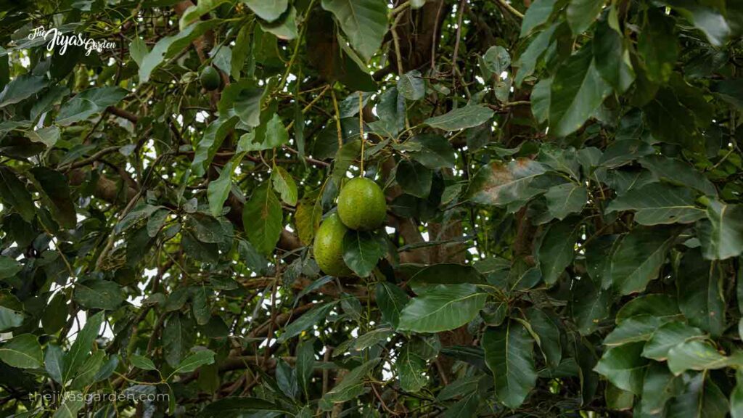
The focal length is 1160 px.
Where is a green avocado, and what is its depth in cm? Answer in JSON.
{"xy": [331, 247], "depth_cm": 195.1}
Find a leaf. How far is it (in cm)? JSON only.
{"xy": [658, 205], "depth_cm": 175.0}
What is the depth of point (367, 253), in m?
1.915
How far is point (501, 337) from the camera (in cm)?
193.0
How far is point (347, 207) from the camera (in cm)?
190.3
